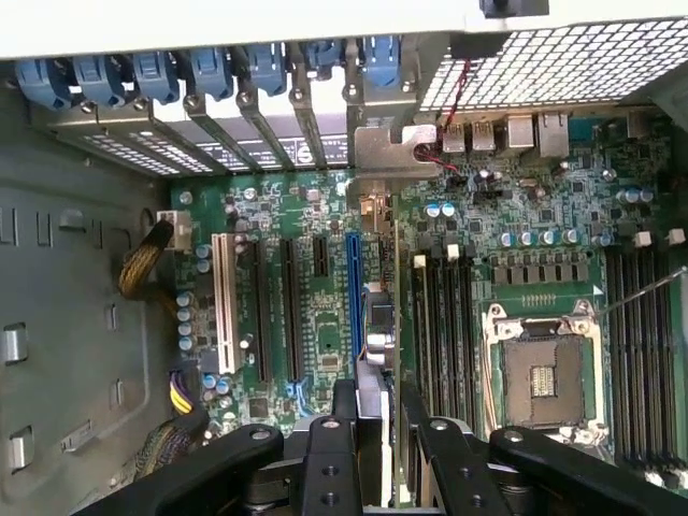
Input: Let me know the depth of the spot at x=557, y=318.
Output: ~26.0 centimeters.
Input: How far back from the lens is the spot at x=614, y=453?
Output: ~26.7 centimeters.
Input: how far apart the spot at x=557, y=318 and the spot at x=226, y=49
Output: ~23.4 centimeters.
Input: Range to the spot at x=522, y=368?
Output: ~26.6 centimeters.
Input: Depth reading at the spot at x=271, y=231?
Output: ~27.0 centimeters.
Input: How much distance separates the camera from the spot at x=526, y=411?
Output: ~26.6 centimeters.
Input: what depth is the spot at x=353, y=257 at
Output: ~25.9 centimeters.
